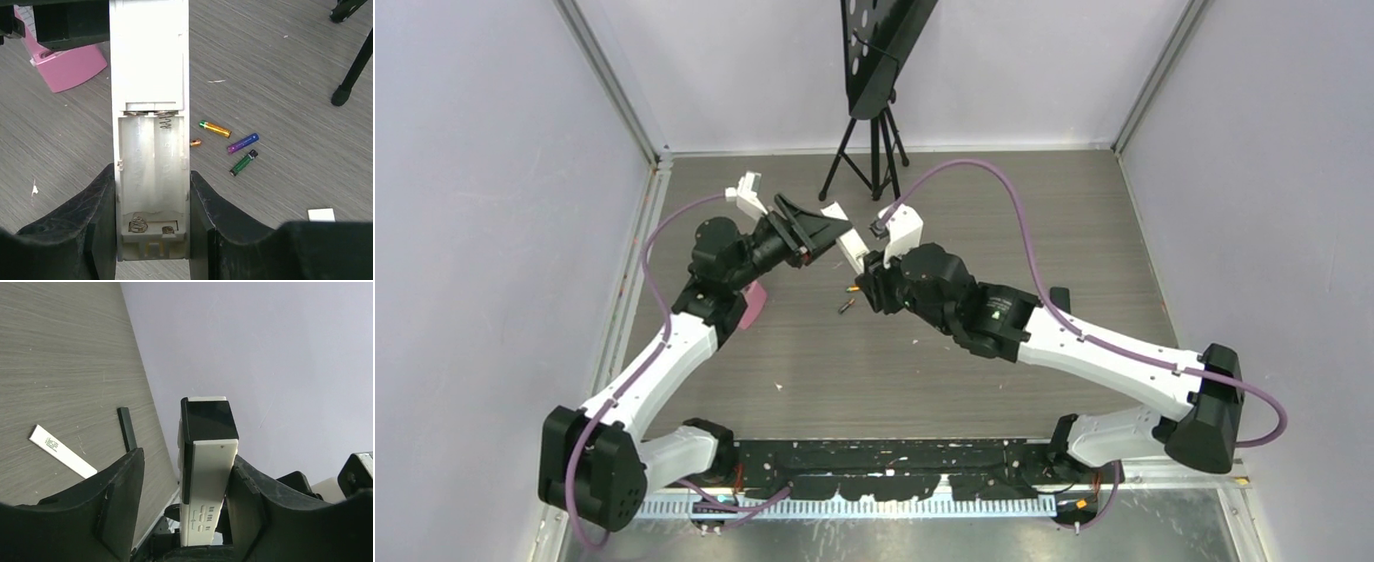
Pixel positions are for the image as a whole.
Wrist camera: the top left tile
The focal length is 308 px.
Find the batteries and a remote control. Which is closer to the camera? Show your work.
Batteries: at (244, 142), depth: about 39.6 cm
Remote control: at (150, 148), depth: about 13.1 cm
Compare the depths: 13.1 < 39.6
Answer: remote control
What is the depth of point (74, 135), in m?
0.435
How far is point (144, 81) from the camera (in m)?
0.122
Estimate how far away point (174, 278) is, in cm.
36.4
